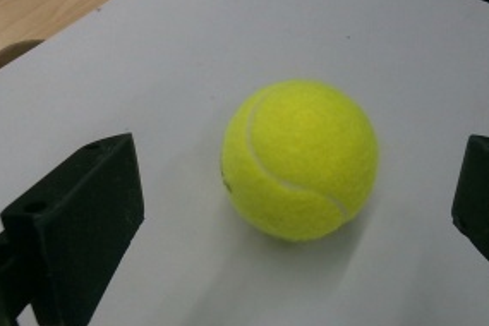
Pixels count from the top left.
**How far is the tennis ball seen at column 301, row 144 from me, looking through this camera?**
Somewhere near 13.1 cm.

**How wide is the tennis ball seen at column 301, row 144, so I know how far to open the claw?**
Best guess: 6.0 cm.

